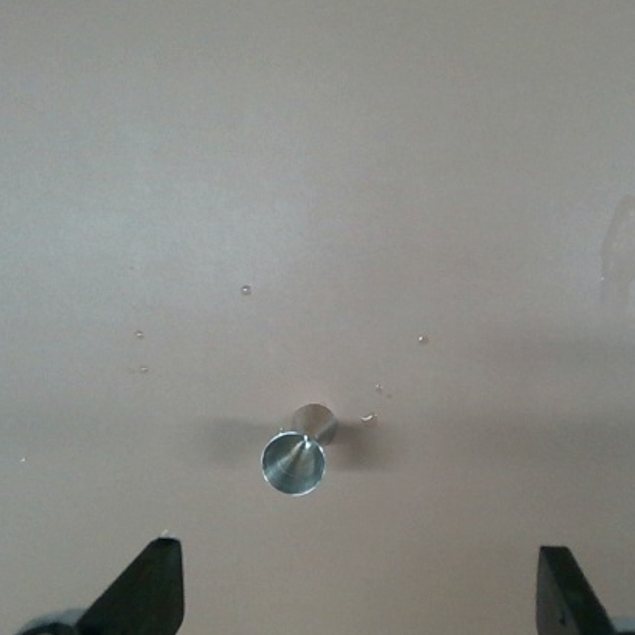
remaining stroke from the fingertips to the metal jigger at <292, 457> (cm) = 28
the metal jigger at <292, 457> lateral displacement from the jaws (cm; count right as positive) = -7
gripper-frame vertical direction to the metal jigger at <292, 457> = down
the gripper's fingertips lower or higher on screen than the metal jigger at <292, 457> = lower
